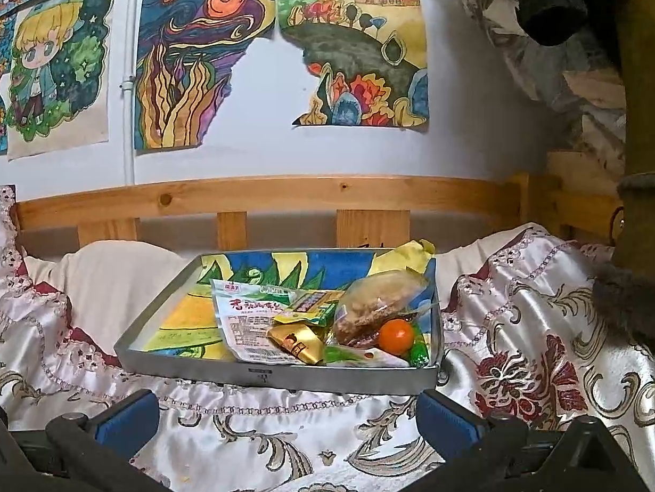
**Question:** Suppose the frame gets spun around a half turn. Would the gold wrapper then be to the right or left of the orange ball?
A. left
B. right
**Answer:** B

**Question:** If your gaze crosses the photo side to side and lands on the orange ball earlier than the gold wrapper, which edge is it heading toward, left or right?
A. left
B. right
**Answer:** A

